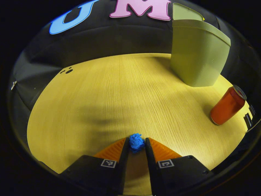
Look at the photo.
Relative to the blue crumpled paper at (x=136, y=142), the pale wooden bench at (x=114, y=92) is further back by 12.7 centimetres.
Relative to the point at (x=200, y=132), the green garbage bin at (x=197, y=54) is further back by 3.0 centimetres.
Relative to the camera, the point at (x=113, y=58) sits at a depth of 46.1 centimetres.
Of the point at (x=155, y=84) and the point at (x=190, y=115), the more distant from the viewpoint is the point at (x=155, y=84).
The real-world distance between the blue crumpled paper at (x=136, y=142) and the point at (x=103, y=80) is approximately 25.5 centimetres.
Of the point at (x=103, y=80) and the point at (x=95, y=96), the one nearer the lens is the point at (x=95, y=96).
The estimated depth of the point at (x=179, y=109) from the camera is 18.8 centimetres.
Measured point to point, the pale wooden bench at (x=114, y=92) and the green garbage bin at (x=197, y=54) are 27.7 centimetres apart.
